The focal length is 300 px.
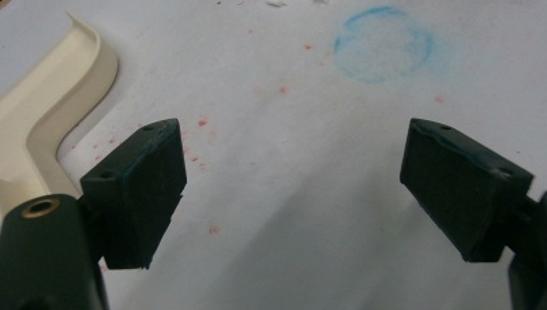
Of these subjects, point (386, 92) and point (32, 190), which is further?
point (32, 190)

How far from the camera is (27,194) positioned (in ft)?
0.55

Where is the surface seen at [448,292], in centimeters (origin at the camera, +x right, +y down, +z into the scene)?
(5.6, 4.4, 9.3)

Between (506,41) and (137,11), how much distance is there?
0.24 m

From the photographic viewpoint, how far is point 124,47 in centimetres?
21.4

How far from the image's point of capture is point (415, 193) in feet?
0.30

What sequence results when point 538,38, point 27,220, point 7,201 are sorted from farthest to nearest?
point 7,201 > point 538,38 > point 27,220

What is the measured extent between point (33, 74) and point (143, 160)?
0.743 ft

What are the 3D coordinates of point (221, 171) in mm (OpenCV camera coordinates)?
(-24, 8, 140)

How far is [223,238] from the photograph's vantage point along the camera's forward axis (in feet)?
0.41

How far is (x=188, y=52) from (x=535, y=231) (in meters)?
0.19

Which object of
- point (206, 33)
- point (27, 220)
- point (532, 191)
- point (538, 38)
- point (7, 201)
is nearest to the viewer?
point (27, 220)

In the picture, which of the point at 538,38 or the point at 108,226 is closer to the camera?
the point at 108,226

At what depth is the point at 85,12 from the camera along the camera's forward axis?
0.26m

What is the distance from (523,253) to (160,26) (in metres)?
0.23

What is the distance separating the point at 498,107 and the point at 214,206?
12.4 centimetres

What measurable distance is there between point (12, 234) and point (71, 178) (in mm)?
127

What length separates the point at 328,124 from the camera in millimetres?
134

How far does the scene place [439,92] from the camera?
0.12 meters

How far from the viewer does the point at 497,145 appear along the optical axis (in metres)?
0.11

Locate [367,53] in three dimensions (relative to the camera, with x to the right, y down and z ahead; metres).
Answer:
(0.046, -0.050, 0.144)

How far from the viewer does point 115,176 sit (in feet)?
0.22

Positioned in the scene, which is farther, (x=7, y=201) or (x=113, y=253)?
(x=7, y=201)
